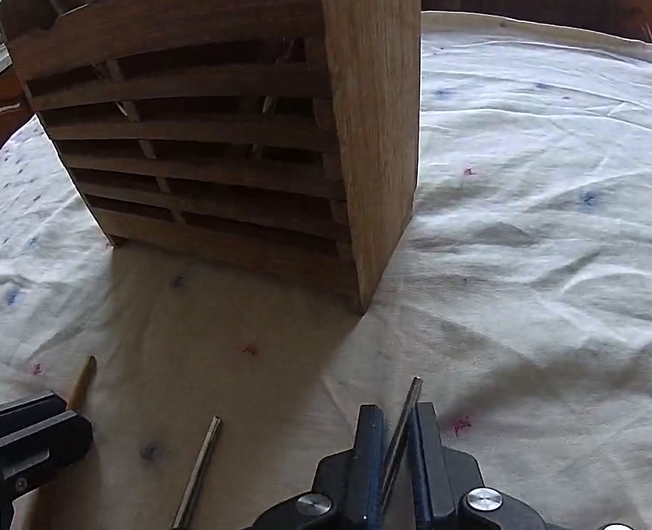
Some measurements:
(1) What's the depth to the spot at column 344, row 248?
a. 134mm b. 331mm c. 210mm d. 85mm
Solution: a
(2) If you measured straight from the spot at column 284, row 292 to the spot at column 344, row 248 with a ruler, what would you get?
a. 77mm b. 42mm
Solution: b
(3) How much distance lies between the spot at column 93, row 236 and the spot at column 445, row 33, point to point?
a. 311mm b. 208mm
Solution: a
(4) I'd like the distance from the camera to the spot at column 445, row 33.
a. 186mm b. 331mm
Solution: b
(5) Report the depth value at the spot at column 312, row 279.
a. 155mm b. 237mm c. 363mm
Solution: a
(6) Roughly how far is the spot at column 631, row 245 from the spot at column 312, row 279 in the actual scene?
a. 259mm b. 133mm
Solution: b
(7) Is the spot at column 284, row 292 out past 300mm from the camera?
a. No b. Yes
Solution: a
